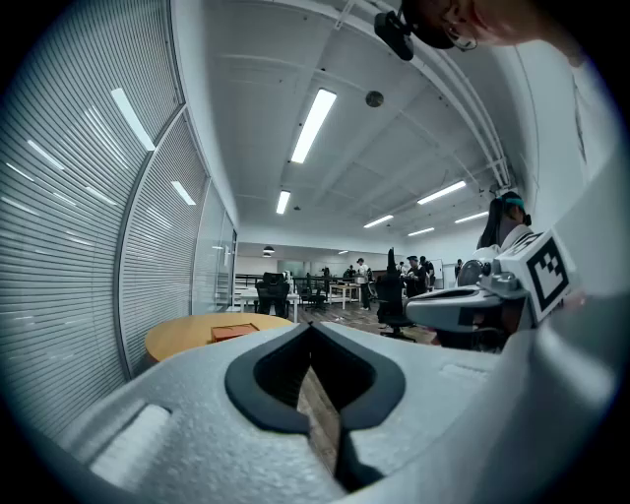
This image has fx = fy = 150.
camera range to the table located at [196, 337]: 68 cm
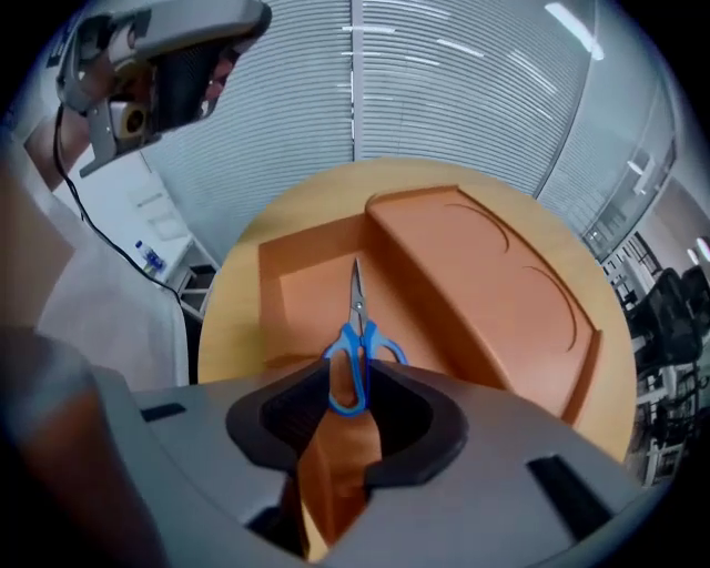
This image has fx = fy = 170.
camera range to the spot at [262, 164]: 62 cm
